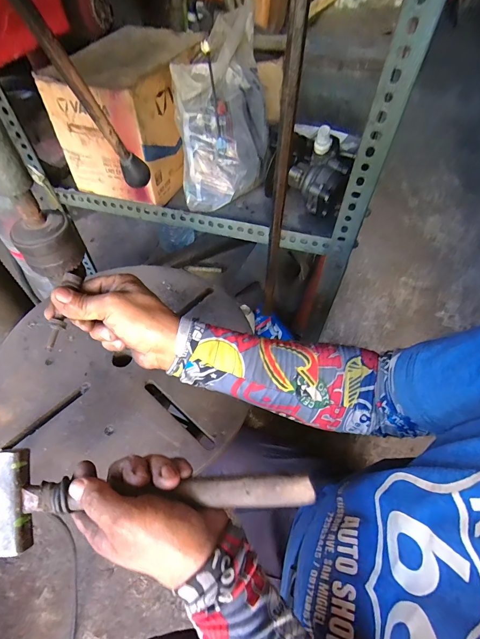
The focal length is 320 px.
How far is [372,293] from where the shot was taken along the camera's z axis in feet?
3.918

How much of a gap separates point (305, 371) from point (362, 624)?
8.22 inches

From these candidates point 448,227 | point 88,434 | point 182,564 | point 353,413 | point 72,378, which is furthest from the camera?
point 448,227

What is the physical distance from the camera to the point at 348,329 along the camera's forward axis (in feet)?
3.808

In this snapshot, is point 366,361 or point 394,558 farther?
point 366,361

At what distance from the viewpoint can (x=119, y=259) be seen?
4.812 feet

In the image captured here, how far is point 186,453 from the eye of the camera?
1.240 ft

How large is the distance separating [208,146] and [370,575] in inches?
25.44

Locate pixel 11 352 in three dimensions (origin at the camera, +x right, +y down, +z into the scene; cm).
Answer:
(-34.9, 5.4, 46.4)

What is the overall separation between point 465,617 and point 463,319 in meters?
1.148

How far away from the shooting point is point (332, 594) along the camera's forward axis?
264 millimetres

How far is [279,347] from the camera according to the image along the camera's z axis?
1.044 feet

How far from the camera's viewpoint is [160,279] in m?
0.576

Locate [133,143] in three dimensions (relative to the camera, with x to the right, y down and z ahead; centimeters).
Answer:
(-18.4, -29.0, 57.8)

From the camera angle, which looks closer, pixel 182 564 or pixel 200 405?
pixel 182 564

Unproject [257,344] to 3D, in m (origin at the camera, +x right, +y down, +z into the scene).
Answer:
(0.015, 0.028, 0.311)

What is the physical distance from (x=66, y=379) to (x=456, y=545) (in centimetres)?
46.4

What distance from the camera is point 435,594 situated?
0.196m

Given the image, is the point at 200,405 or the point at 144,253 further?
the point at 144,253

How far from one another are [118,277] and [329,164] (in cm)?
42.2

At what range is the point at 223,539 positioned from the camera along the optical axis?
0.699 ft

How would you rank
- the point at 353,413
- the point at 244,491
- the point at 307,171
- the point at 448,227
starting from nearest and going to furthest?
the point at 244,491 < the point at 353,413 < the point at 307,171 < the point at 448,227

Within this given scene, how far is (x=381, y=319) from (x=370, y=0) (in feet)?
2.622
